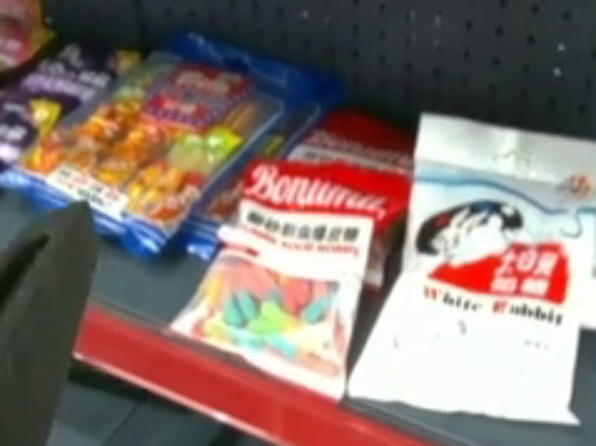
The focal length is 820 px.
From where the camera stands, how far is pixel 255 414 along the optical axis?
53.3cm

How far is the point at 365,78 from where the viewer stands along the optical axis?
0.717 metres

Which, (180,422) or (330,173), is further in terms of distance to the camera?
(180,422)

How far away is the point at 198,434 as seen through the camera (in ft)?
3.101

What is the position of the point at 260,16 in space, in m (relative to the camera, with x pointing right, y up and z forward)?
(-0.030, 0.181, 0.731)

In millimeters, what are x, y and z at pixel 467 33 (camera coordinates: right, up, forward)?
(135, 147, 641)

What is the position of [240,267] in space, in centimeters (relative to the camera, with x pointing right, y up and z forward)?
(-3.8, -3.2, 56.7)

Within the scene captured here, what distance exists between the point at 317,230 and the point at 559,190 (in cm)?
17.3

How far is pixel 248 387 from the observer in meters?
0.527

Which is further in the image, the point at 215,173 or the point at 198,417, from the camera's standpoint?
the point at 198,417

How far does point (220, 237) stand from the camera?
59.9 centimetres

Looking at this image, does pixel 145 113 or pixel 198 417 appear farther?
pixel 198 417

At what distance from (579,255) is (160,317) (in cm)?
28.5

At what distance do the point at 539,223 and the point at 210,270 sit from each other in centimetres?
22.8

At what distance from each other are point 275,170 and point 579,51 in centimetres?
24.3

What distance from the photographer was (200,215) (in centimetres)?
61.7

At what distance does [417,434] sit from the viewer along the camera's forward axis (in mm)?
492

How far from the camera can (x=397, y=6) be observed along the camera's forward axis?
65.7 centimetres

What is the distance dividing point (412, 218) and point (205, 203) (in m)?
0.161

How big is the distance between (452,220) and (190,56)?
1.038ft

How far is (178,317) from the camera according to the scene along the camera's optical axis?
1.834 feet
